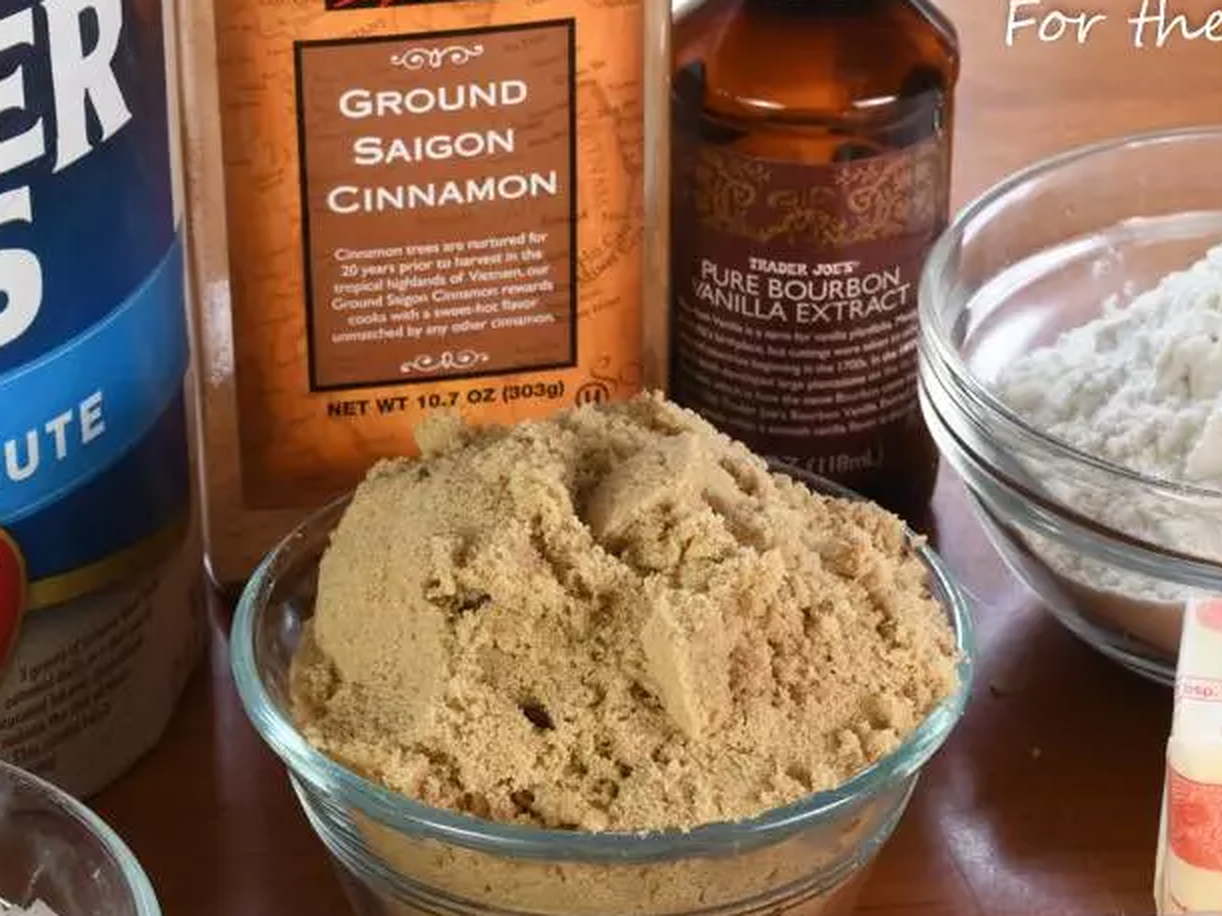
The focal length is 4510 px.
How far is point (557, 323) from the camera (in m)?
0.694
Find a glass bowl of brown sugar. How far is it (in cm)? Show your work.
Pixel: (583, 883)
Edges: (301, 803), (851, 913)
Size in the image = √((851 - 301)² + (913 - 803)²) = 561 px
True size ≈ 7.7 cm
Distance = focal length · true size / size in the image = 4510 · 7.7 / 561 = 61.9 cm
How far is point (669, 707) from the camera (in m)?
0.601
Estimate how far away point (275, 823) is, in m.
0.673
